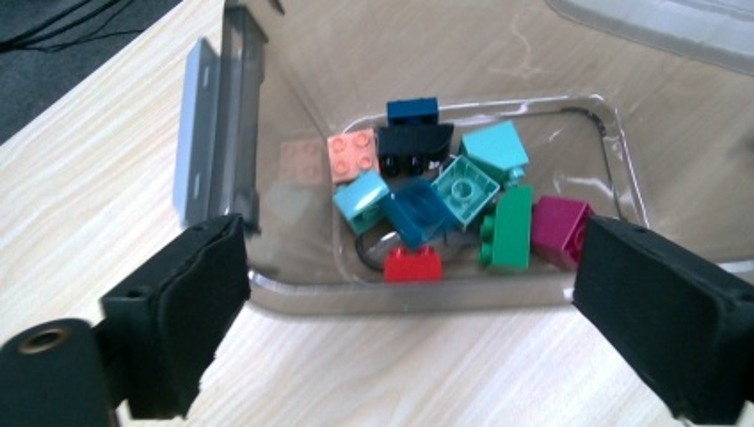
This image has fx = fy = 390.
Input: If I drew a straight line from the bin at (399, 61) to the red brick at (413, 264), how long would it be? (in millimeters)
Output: They're about 167 millimeters apart.
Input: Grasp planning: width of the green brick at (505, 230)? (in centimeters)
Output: Close to 2.6 centimeters.
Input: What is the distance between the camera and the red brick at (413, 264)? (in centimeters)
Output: Around 21.8 centimeters.
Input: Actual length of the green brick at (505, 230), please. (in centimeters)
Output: 4.6 centimeters, roughly.
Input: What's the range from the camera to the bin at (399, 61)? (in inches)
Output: The bin at (399, 61) sits about 11.7 inches away.
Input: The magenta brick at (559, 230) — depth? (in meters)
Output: Depth: 0.216 meters.
